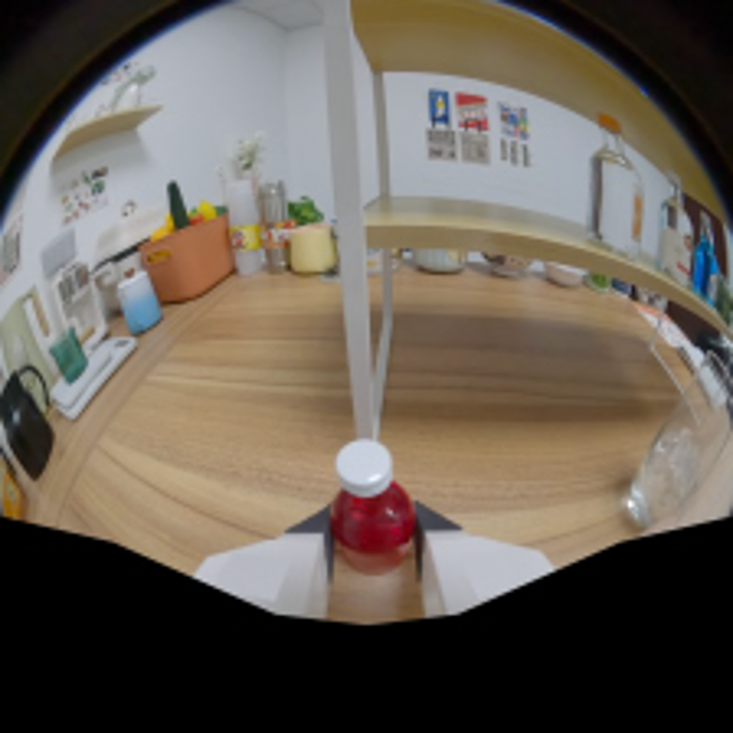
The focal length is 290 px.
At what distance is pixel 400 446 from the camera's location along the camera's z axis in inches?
8.23

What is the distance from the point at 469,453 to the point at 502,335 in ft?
0.622

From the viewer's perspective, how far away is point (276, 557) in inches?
2.93

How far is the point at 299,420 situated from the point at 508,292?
0.401 metres

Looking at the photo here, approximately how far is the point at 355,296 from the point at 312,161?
1.930 m

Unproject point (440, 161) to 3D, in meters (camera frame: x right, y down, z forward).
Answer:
(0.461, -1.300, 1.402)

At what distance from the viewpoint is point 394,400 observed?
25.0cm

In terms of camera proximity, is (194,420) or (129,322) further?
(129,322)

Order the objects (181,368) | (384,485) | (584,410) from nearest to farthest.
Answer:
(384,485), (584,410), (181,368)

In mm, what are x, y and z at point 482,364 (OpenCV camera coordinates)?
(122, -4, 284)

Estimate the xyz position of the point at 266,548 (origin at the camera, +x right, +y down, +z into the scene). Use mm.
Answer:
(-34, 62, 80)

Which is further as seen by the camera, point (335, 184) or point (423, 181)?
point (423, 181)

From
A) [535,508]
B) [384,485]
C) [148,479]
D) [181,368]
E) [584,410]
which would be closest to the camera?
[384,485]

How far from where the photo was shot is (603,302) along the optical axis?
0.429m

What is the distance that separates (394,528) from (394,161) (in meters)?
1.923

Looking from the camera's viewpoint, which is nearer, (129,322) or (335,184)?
(335,184)

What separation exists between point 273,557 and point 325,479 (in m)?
0.116

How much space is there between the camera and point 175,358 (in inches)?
12.79

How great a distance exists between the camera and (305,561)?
0.077m

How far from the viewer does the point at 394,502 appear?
0.329 ft

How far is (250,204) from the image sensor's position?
0.477m

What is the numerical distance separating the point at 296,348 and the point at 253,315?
0.133m

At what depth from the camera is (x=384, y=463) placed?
0.090 metres
